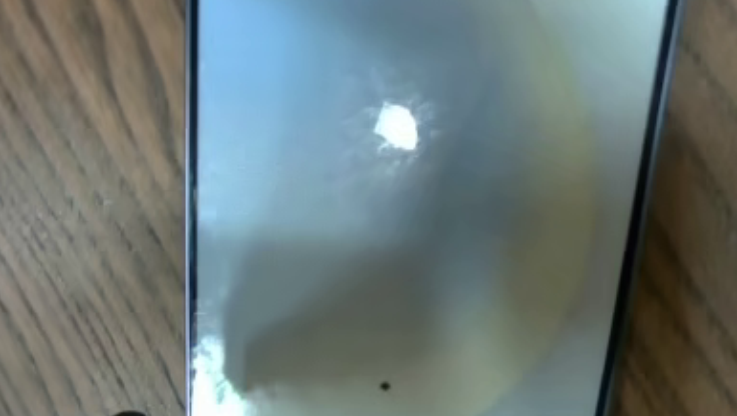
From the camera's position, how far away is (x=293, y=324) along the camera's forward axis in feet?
0.362

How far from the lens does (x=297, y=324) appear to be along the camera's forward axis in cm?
11.0

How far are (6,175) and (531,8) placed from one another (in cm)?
9.7

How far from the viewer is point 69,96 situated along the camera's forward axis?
117 mm

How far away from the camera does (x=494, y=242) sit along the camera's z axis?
4.00 inches

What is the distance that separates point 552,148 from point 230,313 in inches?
2.42

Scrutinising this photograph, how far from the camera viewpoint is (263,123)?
0.342ft

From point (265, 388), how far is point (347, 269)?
27mm

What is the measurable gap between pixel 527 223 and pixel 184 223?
0.062 m

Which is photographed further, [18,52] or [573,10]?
[18,52]

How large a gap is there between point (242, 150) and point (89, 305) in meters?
0.047

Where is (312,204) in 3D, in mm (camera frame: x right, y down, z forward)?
(-9, -1, 105)

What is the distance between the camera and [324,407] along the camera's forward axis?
0.113 m

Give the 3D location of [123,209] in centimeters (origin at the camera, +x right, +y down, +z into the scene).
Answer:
(-4.4, 0.1, 12.0)

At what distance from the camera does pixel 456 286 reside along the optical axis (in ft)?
0.341

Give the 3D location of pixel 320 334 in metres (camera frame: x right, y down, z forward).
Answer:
(-0.008, 0.022, 0.110)

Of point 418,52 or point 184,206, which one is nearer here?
point 418,52

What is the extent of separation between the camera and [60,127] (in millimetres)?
119

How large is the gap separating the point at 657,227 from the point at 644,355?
25 mm

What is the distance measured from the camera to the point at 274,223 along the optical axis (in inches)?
4.22
